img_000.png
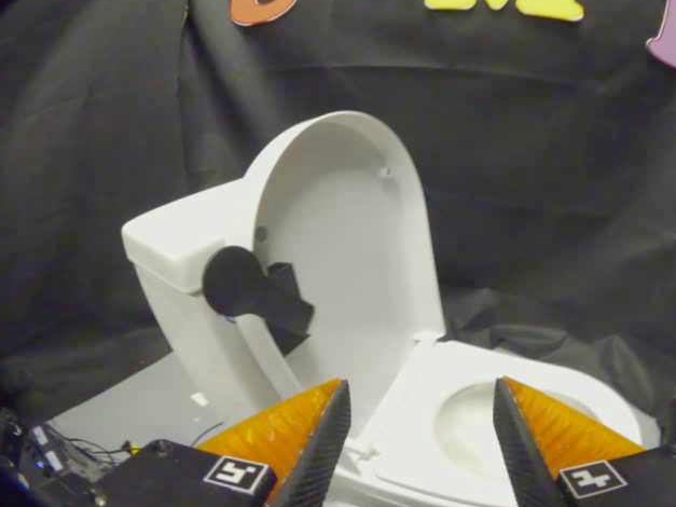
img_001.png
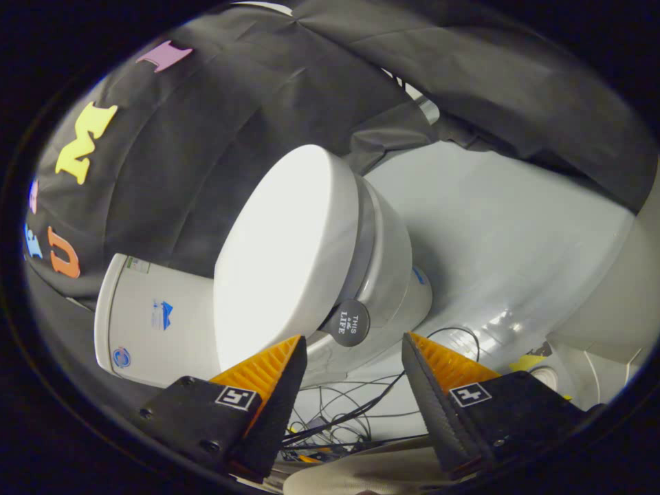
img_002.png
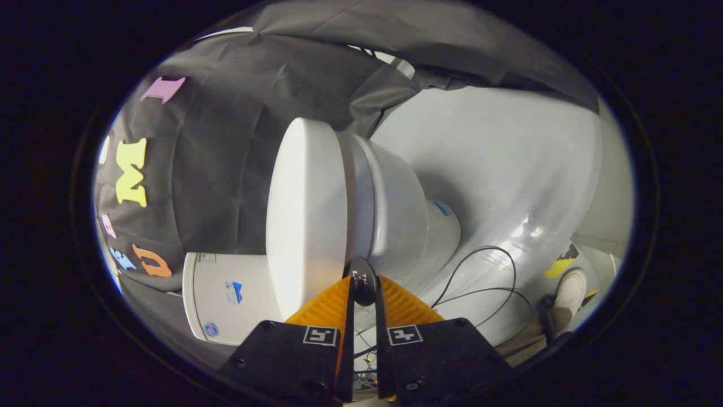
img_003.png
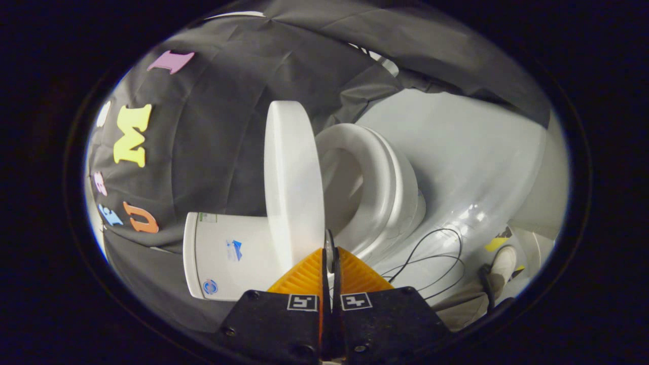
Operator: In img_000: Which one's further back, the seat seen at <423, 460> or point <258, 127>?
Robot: point <258, 127>
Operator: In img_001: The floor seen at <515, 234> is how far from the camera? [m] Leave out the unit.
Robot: 0.400
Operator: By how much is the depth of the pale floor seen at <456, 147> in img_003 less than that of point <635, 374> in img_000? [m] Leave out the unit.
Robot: 0.331
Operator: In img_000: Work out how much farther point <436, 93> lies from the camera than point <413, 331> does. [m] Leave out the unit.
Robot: 0.230
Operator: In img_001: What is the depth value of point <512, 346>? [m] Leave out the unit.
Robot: 0.304
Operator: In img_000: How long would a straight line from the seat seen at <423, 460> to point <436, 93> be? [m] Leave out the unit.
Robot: 0.931
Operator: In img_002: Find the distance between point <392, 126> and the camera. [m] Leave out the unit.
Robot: 0.740
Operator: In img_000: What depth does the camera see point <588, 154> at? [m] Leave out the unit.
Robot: 0.712
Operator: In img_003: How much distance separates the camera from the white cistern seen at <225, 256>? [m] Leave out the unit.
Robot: 0.376
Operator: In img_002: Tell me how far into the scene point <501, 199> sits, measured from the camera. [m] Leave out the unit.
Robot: 0.376
